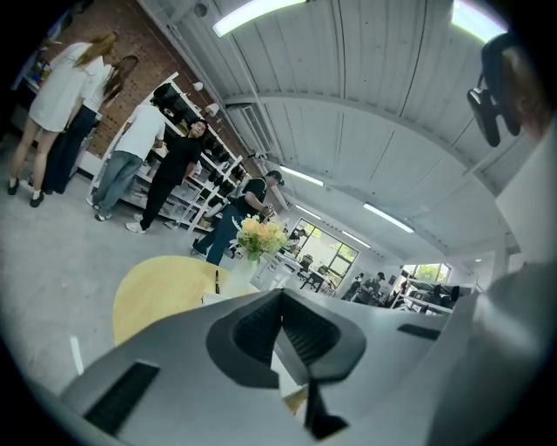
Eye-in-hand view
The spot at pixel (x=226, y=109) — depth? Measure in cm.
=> 217.7 centimetres, roughly.
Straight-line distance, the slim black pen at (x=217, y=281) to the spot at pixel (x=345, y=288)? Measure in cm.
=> It comes to 515.0 centimetres.
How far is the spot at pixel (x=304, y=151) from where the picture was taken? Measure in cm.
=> The spot at pixel (x=304, y=151) sits about 267.1 centimetres away.
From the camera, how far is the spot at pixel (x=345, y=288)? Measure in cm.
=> The depth is 428.0 centimetres.
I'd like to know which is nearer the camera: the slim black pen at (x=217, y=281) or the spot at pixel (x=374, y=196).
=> The slim black pen at (x=217, y=281), I think.
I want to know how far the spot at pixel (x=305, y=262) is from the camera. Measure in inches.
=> That's 192.0 inches.
